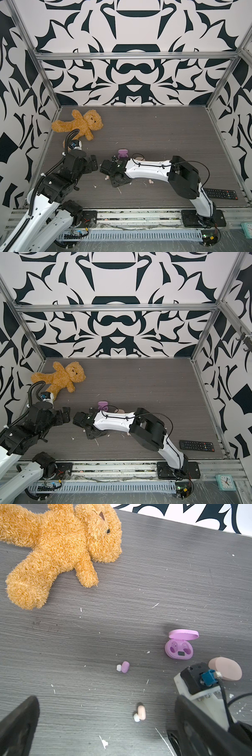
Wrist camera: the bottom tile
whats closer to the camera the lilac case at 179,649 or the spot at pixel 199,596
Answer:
the lilac case at 179,649
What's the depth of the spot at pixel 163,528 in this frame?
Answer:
Looks like 49.5 centimeters.
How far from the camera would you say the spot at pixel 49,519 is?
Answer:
About 25.9 centimeters.
